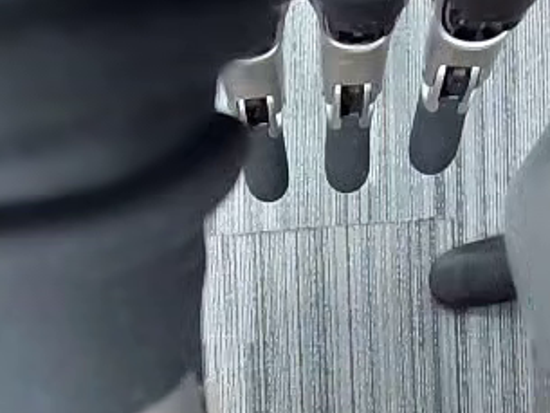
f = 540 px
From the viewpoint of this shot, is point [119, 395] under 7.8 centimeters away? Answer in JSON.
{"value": true}
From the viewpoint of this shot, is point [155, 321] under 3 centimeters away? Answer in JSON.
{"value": false}
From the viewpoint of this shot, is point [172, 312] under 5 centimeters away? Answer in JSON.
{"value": false}
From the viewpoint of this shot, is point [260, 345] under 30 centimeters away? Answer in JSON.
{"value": false}
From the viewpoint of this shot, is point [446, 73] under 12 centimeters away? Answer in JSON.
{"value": false}
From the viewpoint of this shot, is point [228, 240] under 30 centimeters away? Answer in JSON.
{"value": false}
